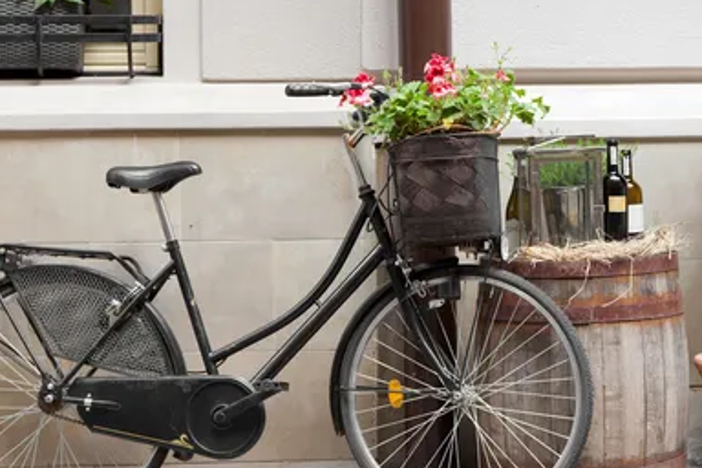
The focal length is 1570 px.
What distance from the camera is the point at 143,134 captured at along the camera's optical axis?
537 centimetres

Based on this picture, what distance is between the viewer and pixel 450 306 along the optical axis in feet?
17.2

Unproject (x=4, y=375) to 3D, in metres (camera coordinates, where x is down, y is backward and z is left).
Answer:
(0.48, -5.38, 1.18)

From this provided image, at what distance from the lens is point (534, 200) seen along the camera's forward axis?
16.8 ft

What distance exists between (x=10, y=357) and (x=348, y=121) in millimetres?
1392

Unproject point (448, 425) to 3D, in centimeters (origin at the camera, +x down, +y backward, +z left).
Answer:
(65, -536, -34)

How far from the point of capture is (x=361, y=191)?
5.03m

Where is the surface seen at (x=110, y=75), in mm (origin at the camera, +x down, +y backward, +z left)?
(-560, -5570, 850)

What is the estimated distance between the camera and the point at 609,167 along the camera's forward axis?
5.16 m

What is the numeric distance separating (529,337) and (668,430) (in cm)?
56

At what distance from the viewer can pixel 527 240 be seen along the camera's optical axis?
5.13 m

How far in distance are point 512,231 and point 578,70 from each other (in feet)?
2.26

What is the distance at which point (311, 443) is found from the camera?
5460 mm

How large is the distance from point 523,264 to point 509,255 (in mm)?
148

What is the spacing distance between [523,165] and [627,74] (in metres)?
0.66

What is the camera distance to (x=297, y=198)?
5398 mm

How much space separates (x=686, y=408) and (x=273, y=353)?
1.40 meters

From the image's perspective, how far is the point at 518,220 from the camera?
5.18 m
